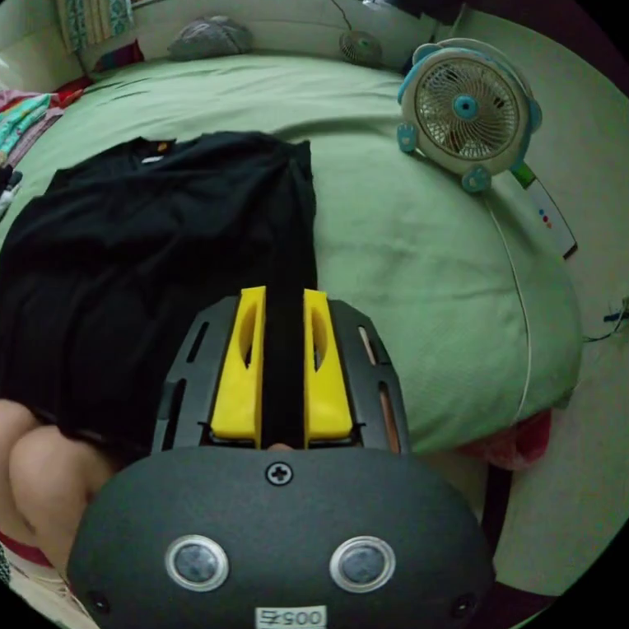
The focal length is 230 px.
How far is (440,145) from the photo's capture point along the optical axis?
0.367m

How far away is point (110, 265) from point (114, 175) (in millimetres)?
211

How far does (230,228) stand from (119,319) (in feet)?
0.539

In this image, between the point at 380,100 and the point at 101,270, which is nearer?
the point at 101,270

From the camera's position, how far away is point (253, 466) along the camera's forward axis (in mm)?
47

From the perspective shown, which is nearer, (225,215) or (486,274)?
(225,215)

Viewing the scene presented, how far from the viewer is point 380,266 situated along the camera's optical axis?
11.04 inches

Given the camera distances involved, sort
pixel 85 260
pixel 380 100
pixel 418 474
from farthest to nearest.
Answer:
pixel 380 100 > pixel 85 260 > pixel 418 474

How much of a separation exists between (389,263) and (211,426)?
10.94 inches

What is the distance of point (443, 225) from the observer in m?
0.334

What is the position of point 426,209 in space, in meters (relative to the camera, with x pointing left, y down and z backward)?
(-0.190, -0.168, -0.338)

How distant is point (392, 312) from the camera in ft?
0.876

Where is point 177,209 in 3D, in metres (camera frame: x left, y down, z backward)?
(0.172, -0.133, -0.241)

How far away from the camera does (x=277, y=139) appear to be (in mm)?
305

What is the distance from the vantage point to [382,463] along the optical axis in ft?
0.168

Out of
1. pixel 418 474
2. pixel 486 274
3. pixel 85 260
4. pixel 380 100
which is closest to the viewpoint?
pixel 418 474

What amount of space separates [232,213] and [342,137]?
0.303 metres

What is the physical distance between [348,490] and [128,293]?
0.280m

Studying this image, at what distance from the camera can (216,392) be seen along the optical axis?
2.68 inches

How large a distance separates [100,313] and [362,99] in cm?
81.8

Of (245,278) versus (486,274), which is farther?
(486,274)

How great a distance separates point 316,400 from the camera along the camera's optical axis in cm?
7.1

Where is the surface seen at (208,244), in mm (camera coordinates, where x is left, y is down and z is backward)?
(112, -75, -222)
